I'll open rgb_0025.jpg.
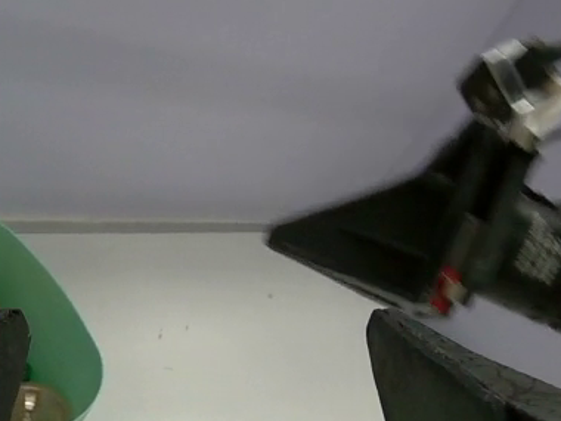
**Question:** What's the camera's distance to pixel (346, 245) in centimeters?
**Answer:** Depth: 30 centimeters.

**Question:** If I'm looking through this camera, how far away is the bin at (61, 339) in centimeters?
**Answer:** The depth is 42 centimeters.

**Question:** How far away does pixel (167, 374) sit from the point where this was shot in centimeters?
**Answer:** Around 71 centimeters.

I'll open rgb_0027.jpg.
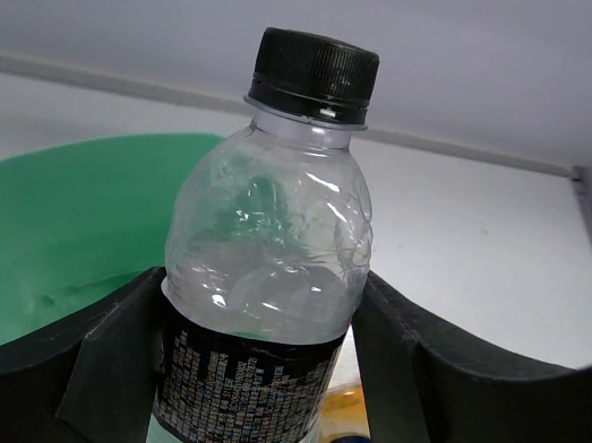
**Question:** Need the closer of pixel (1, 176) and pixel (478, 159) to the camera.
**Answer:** The closer one is pixel (1, 176).

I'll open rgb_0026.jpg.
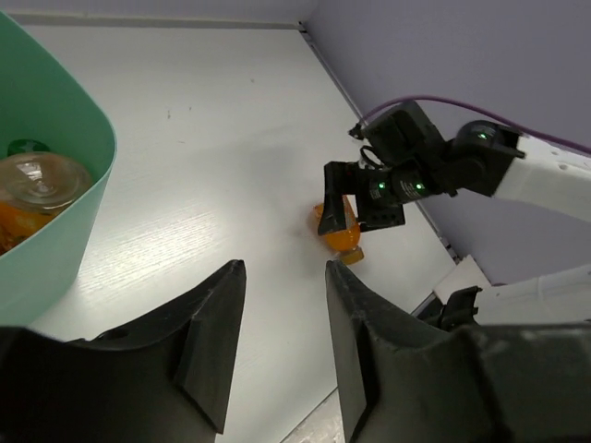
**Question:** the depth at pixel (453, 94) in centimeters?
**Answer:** I'd say 76 centimeters.

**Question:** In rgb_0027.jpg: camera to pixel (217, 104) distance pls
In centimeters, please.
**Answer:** Maybe 66 centimeters.

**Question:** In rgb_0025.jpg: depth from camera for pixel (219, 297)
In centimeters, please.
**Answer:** Pixel (219, 297) sits about 86 centimeters away.

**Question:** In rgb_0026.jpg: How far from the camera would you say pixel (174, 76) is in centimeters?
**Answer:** About 64 centimeters from the camera.

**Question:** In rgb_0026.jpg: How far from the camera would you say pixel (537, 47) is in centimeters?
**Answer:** Estimated at 63 centimeters.

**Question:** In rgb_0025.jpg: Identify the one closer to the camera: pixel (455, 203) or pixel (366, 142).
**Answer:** Pixel (455, 203) is the nearer one.

